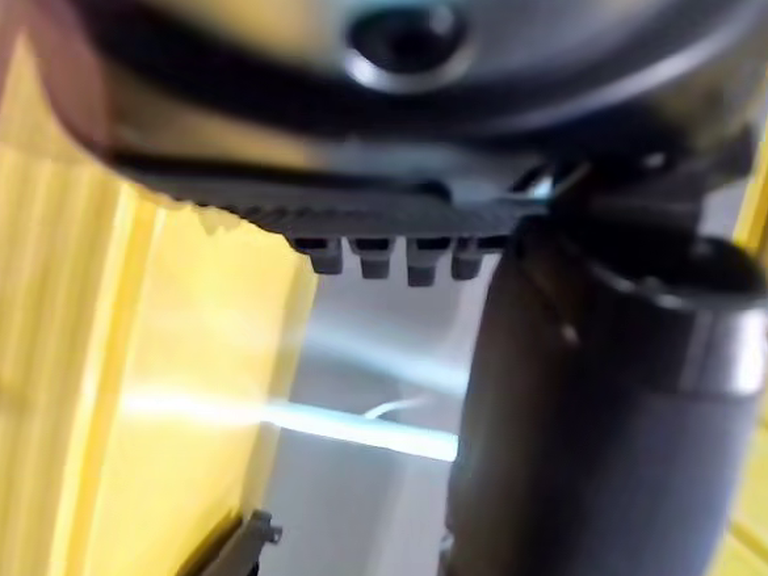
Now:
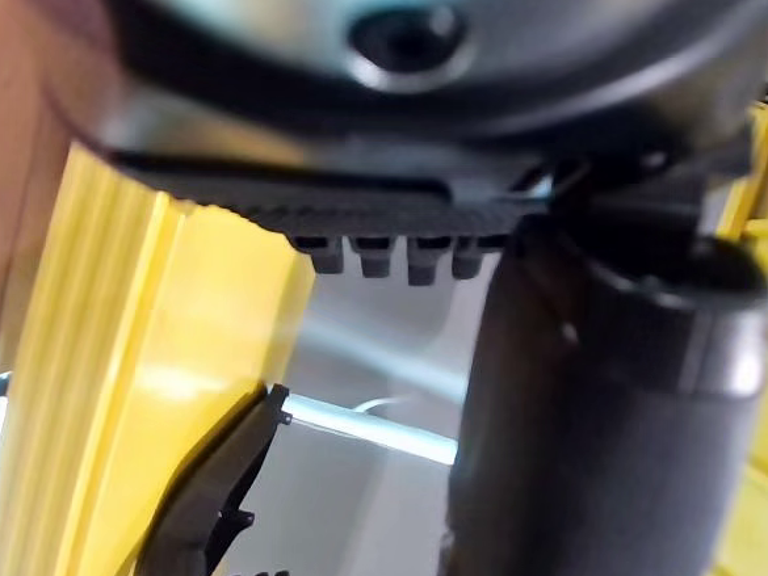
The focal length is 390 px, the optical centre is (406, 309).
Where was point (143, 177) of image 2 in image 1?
on the gripper
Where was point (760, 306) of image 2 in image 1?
on the gripper
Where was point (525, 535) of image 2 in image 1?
on the gripper
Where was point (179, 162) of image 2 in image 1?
on the gripper
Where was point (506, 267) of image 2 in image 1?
on the gripper
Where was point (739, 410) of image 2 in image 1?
on the gripper
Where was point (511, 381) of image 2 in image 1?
on the gripper
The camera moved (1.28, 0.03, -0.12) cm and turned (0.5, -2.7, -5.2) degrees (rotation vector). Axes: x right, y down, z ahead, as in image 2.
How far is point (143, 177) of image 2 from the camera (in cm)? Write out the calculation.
Match in image 1: it moves with the camera, so can't triangulate
Estimated depth ≈ 5.8 cm
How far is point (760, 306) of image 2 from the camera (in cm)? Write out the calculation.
Match in image 1: it moves with the camera, so can't triangulate
Estimated depth ≈ 4.5 cm
